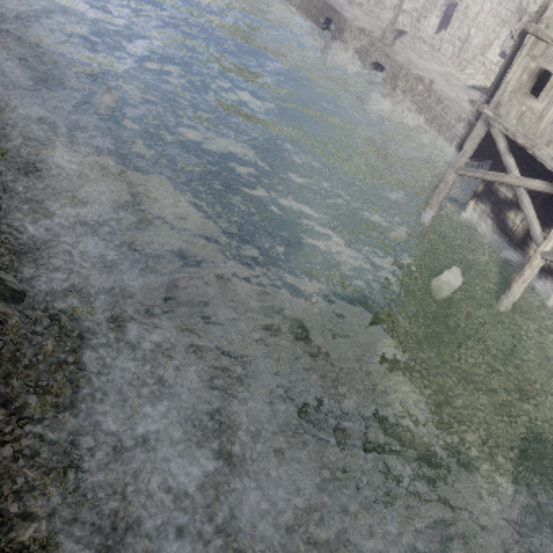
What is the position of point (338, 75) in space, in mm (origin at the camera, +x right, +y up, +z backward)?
(3761, 12075, -30258)

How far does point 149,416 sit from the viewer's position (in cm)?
1025

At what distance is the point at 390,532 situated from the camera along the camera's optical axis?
9942mm

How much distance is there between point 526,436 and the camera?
41.7ft

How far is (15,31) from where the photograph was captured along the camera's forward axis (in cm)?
2177

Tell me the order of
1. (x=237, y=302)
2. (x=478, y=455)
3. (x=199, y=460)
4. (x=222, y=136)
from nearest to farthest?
(x=199, y=460)
(x=478, y=455)
(x=237, y=302)
(x=222, y=136)

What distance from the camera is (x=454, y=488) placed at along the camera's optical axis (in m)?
11.1

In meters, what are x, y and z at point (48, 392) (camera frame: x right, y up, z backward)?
(-4.03, -2.02, -9.78)

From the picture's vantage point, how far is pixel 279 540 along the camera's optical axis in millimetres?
9283

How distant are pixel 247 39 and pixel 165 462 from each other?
2813 centimetres

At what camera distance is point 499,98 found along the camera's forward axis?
1656 cm

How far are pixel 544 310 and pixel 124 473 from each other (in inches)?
551

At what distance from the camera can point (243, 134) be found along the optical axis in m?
21.5

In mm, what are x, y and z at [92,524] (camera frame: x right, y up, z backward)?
(-2743, -3699, -8384)

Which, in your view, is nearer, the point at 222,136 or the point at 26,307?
the point at 26,307

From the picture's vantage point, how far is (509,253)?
18.9m

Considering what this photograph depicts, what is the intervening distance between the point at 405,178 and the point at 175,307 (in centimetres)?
1329

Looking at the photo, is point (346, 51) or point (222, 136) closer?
point (222, 136)

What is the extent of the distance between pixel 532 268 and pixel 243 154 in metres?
11.2

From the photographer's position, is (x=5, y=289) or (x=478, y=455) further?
(x=478, y=455)

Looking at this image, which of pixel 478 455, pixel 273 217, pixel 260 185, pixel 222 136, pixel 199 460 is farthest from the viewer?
pixel 222 136

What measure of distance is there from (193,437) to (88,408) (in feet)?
6.46

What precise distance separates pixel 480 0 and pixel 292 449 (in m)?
31.6
